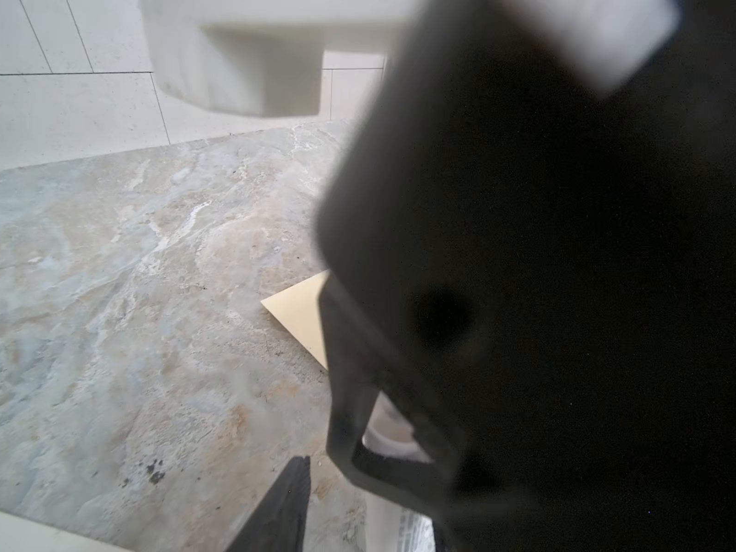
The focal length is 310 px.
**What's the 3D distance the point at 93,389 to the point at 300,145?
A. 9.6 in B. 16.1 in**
B. 16.1 in

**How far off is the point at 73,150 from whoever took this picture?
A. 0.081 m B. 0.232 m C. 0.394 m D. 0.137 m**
C. 0.394 m

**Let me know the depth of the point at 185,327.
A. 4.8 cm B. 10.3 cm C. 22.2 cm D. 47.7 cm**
C. 22.2 cm

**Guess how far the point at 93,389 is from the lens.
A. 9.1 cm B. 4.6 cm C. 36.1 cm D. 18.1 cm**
D. 18.1 cm

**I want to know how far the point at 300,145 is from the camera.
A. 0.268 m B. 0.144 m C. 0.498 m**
C. 0.498 m

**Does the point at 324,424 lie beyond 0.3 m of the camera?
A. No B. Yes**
A. No

